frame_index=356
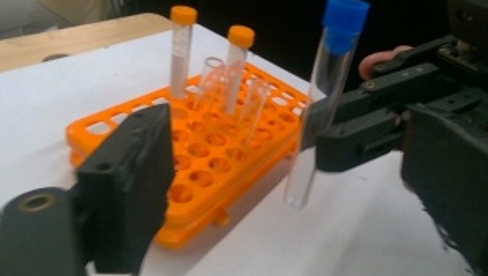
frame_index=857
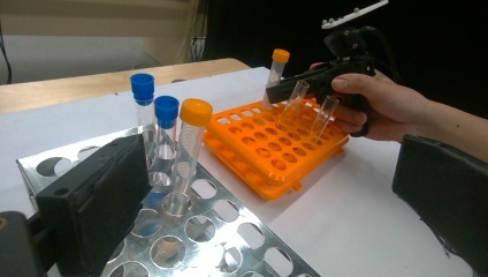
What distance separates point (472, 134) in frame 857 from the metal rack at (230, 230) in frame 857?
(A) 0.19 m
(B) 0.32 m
(B)
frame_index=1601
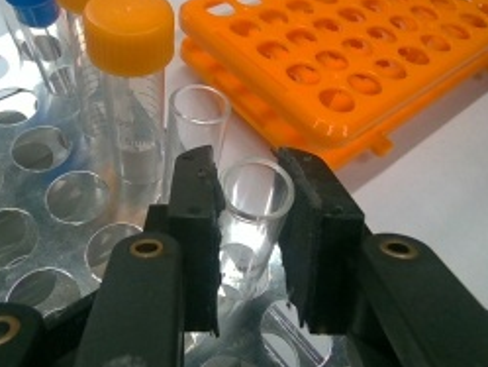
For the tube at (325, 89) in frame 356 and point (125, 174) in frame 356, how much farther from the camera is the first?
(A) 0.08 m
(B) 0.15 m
(A)
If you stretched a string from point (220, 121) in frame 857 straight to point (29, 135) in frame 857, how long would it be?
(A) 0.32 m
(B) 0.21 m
(B)
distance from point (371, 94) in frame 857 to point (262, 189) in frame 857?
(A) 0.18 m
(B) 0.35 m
(A)
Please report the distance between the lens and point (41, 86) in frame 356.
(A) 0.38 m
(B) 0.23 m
(A)
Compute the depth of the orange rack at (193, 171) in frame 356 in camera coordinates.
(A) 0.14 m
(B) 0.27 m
(B)
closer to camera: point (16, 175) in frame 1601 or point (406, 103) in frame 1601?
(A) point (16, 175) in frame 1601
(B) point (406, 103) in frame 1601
(A)
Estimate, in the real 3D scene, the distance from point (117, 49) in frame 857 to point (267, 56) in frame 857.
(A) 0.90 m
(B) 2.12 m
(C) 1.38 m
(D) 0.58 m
(C)
